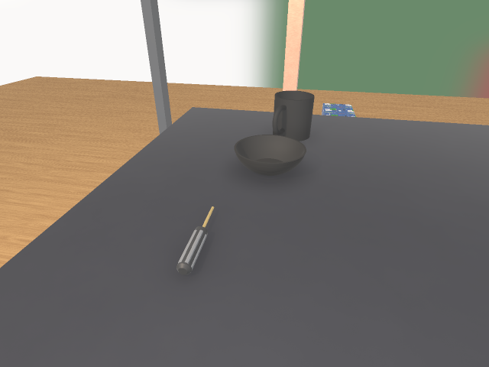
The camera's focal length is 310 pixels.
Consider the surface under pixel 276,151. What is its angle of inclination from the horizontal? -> About 47 degrees.
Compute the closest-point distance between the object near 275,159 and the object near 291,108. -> About 0.04m.
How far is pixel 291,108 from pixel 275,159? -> About 0.12m.
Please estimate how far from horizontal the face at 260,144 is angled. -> About 59 degrees.
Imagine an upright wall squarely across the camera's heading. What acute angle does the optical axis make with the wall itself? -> About 60 degrees.
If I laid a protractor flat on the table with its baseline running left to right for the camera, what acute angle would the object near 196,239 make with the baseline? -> About 80 degrees.
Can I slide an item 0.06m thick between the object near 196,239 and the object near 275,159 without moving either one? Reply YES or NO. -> YES.
